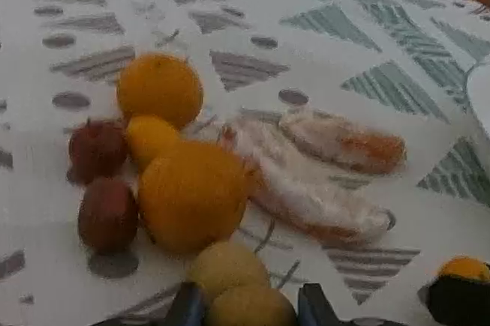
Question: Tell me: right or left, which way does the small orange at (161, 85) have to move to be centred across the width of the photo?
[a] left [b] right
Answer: b

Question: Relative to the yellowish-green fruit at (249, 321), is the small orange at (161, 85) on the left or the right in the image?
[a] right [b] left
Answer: b

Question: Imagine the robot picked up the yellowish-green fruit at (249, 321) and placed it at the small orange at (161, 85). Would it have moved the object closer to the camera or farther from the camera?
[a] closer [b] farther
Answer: b

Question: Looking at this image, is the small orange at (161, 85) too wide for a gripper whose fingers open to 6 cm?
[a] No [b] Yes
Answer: a

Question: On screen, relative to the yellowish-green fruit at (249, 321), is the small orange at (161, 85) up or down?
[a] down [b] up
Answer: b

